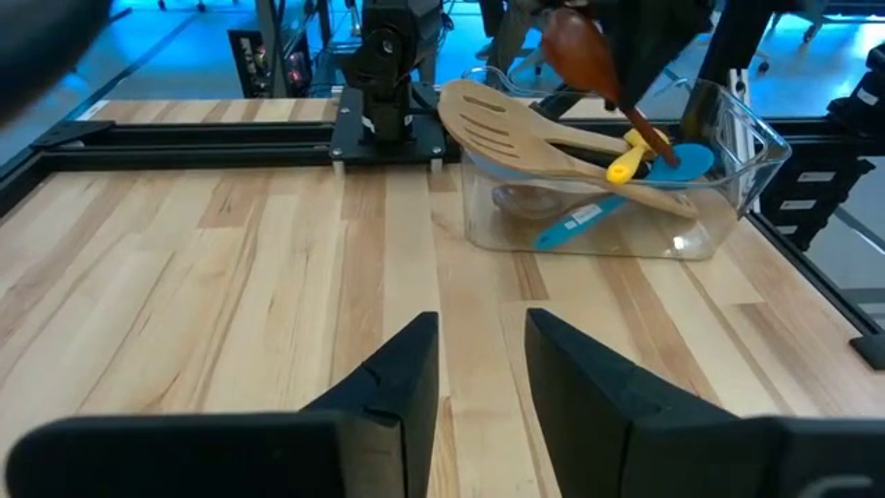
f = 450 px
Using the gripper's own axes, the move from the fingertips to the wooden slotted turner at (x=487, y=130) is 18 mm right, 29 mm up and 228 mm forward.
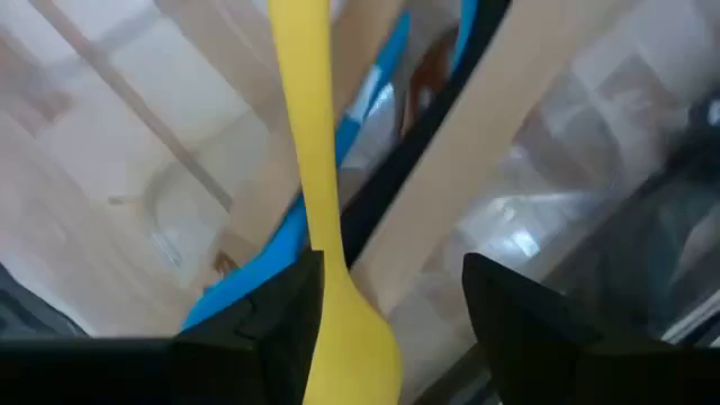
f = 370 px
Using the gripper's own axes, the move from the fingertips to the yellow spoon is 12 mm left, 37 mm down and 1 mm back.
